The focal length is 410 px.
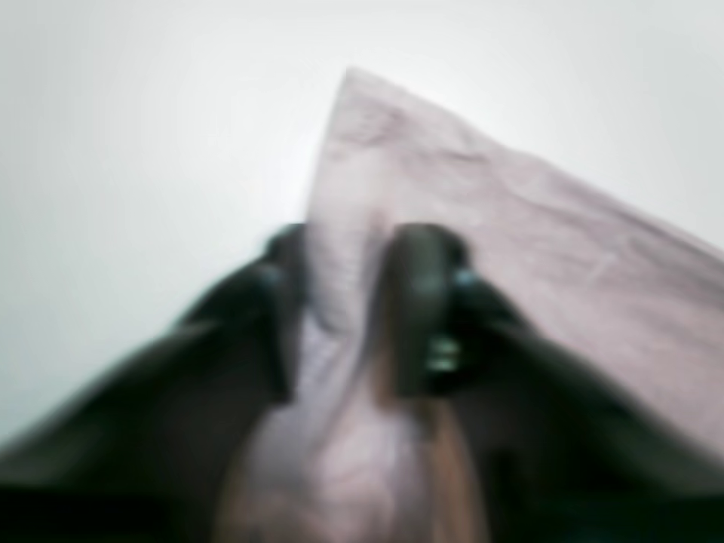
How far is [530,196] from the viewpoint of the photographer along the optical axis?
127 mm

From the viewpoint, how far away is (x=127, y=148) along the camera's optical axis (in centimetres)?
14.0

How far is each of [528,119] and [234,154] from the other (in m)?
0.100

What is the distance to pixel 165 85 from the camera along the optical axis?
14.4 cm

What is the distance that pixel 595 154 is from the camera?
0.137 meters

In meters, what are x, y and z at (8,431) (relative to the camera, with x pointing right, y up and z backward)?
(-0.109, -0.049, -0.122)

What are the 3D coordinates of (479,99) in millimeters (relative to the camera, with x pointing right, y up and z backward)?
(40, 59, -140)

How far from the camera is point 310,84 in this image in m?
0.143

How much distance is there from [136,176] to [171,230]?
24 mm

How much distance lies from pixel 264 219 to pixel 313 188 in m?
0.019

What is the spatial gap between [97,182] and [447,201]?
0.384 ft

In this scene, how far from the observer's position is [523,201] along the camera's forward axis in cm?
12.7

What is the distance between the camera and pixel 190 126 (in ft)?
0.462

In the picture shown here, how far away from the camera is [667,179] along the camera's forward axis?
0.443 ft

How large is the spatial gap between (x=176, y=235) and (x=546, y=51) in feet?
0.462

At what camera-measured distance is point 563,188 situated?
0.415ft

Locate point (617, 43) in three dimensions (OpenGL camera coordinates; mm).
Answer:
(89, 80, -144)

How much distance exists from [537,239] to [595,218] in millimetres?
18
